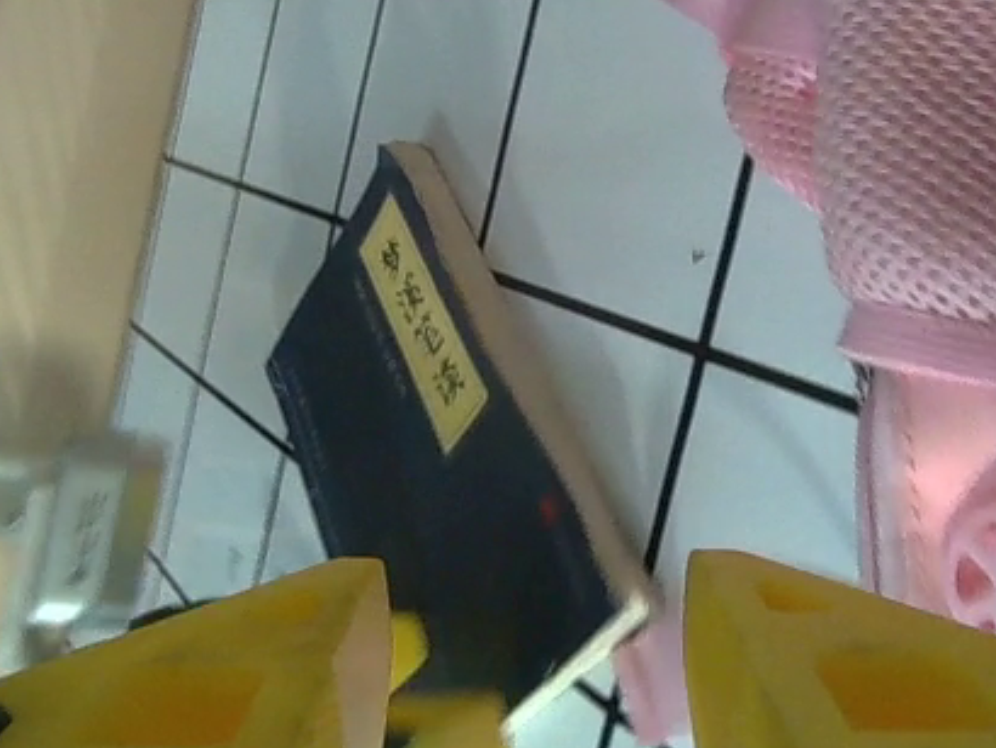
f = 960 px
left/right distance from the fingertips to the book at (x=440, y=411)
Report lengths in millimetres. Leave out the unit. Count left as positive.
+26
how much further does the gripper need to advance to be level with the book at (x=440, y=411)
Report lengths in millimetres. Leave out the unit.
186
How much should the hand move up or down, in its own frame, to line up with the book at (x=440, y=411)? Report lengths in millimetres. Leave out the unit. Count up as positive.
-112
